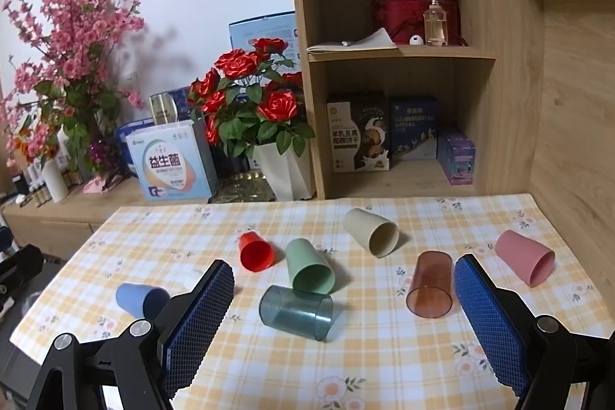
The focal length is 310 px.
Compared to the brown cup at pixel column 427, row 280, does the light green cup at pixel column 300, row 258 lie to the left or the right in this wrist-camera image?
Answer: Left.
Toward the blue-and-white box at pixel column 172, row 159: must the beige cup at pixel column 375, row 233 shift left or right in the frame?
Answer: Left.
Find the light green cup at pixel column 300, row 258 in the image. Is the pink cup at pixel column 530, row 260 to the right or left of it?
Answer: Right.
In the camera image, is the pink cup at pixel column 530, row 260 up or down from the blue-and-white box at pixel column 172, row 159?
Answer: Down.
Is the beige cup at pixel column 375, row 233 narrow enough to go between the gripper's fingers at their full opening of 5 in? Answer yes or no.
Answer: Yes.
